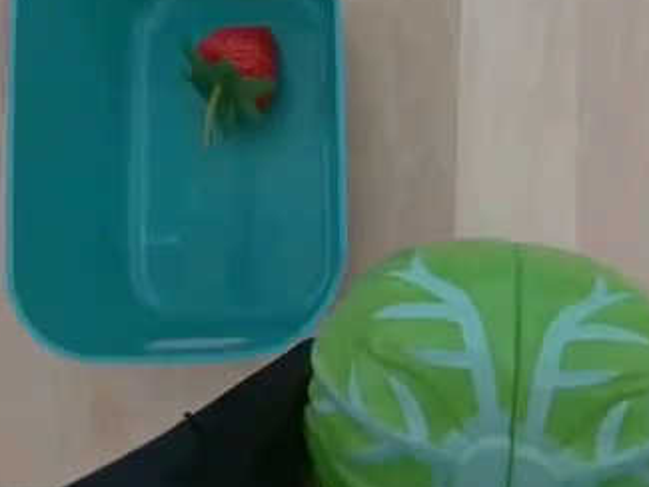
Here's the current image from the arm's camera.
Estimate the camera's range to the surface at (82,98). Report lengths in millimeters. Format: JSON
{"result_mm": 251}
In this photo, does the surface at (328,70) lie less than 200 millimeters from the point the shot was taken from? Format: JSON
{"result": false}
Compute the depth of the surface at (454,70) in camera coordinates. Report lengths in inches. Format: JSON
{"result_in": 10.4}
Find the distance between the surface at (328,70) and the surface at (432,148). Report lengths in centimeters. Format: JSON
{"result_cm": 5.3}
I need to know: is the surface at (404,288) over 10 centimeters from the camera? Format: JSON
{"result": false}
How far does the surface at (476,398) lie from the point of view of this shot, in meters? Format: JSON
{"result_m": 0.074}
